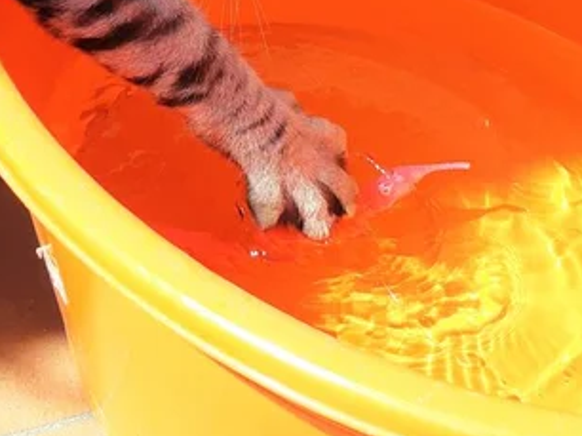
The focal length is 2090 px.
* **the pink plastic object in water @ (398, 183) depth from viewpoint:** 914 mm.
* **max dimension of the pink plastic object in water @ (398, 183):** 50 mm.
